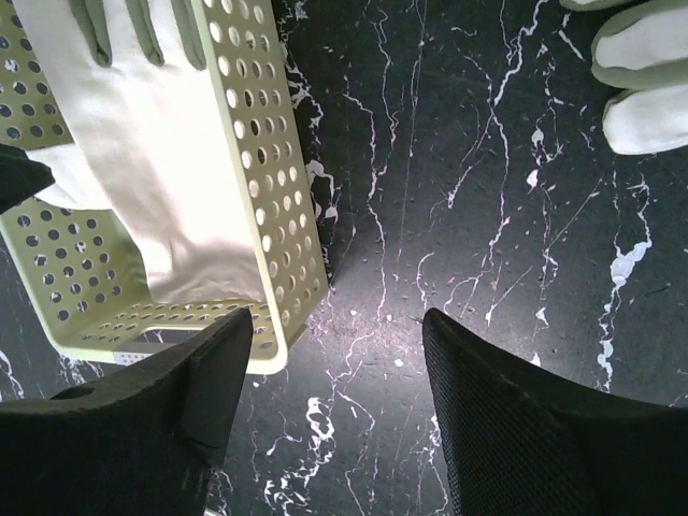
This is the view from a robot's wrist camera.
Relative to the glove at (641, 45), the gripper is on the left.
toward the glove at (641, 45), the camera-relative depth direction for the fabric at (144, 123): closer
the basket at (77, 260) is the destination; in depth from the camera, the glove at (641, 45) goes farther
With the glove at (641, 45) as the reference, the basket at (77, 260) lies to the left in the picture.
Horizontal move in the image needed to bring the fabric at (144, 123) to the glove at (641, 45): right.
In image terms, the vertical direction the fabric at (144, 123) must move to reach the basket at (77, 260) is down.
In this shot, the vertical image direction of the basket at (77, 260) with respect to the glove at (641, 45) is down.
